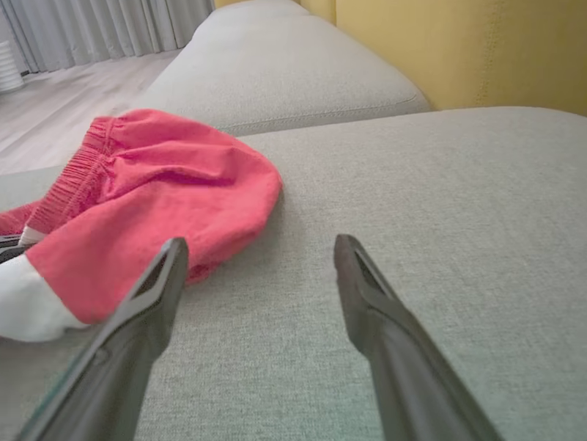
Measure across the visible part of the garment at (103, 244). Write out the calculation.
Physical span: about 18.7 cm
Edge pixels: (5, 337), (223, 133)
Apparent span = sqrt((223 - 5)^2 + (337 - 133)^2) = 299 px
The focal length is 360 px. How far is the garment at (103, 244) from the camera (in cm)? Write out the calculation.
Distance = focal length * physical span / apparent span = 360 * 18.7 / 299 = 22.5 cm
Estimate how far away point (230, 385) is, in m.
0.17
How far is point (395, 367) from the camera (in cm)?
6.7
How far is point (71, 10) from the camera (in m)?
3.26
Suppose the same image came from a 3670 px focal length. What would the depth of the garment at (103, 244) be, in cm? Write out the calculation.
Distance = focal length * physical span / apparent span = 3670 * 18.7 / 299 = 229.5 cm
